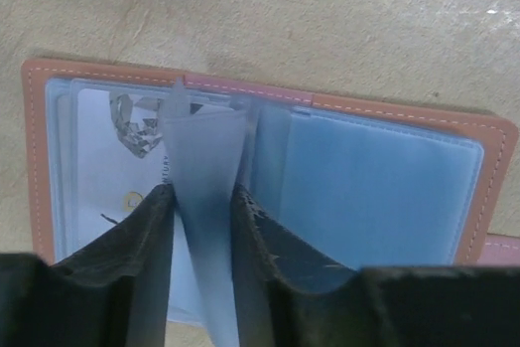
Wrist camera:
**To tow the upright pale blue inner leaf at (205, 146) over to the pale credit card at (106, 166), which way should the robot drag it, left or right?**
left

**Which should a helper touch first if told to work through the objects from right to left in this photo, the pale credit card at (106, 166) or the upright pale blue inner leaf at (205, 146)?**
the upright pale blue inner leaf

